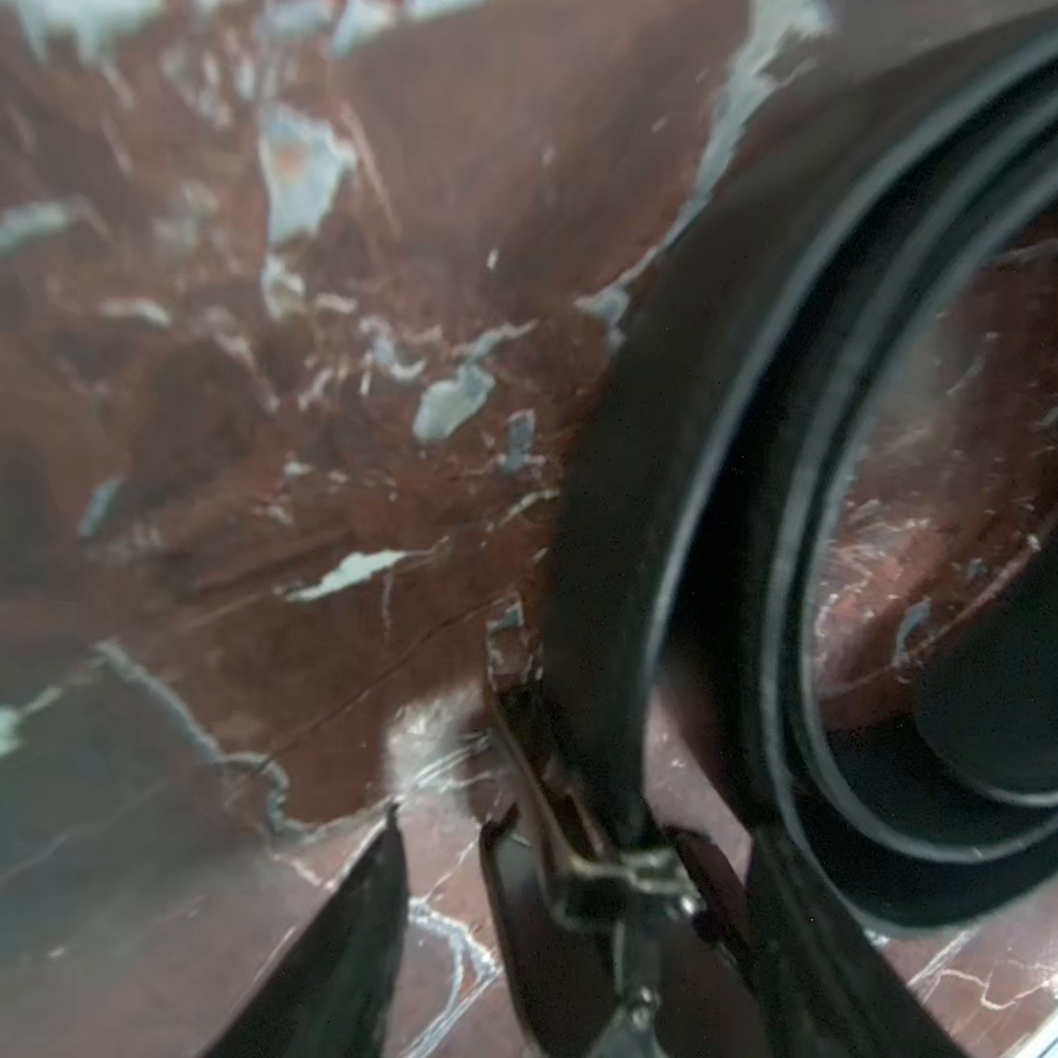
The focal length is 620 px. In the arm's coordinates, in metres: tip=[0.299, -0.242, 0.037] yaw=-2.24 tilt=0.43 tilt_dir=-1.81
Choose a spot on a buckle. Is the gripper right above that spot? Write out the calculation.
Buckle: at (616, 871)
Where the gripper would land: (580, 851)
Gap right in the image ≈ -0.003 m
Gap up in the image ≈ 0.015 m, after correcting for the viewing angle (in raw pixels, the point is below the landing spot)
Image right, in the arm's axes = (cos(yaw), sin(yaw)) = (cos(-2.24), sin(-2.24)) = (-0.620, -0.784)
Image up, in the arm's axes = (-sin(yaw), cos(yaw)) = (0.784, -0.620)
Move = gap right * image right + gap up * image up = -0.003 * (-0.620, -0.784) + 0.015 * (0.784, -0.620) = (0.014, -0.007) m
Goal = tip + move = (0.299, -0.242) + (0.014, -0.007) = (0.313, -0.249) m
Distance to move = sqrt(0.014^2 + (-0.007)^2) = 0.016 m
Lined up (within 0.02 m)? 0.016 < 0.02, so yes
